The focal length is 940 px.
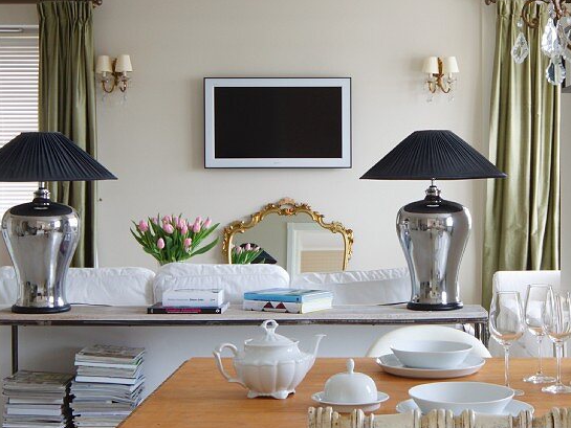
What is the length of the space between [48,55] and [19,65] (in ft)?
1.11

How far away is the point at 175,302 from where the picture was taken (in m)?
3.56

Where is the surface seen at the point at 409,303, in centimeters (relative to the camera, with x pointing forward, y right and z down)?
(356, 47, 34)

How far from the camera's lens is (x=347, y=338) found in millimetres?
3775

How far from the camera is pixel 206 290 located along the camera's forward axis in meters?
3.58

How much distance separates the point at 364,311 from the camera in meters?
3.50

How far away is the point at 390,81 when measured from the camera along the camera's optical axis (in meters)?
7.09

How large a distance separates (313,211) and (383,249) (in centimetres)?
61

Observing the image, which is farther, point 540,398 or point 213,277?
point 213,277

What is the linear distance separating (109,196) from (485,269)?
114 inches

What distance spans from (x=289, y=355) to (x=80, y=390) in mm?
1803

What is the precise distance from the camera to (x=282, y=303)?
3528 millimetres

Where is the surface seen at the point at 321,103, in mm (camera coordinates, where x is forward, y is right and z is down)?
(7083, 272, -842)

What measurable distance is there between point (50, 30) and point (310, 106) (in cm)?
201

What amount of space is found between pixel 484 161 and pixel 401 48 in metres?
3.79

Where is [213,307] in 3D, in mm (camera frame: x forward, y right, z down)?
(3535, -265, 345)

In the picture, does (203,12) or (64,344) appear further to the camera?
(203,12)

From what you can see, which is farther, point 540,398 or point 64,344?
point 64,344

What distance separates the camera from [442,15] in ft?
23.1

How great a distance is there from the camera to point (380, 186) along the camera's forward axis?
23.4 feet

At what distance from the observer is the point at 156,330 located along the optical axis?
387 centimetres

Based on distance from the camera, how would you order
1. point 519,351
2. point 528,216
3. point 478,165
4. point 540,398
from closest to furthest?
point 540,398 → point 478,165 → point 519,351 → point 528,216

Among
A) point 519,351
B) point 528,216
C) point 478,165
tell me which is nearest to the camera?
point 478,165
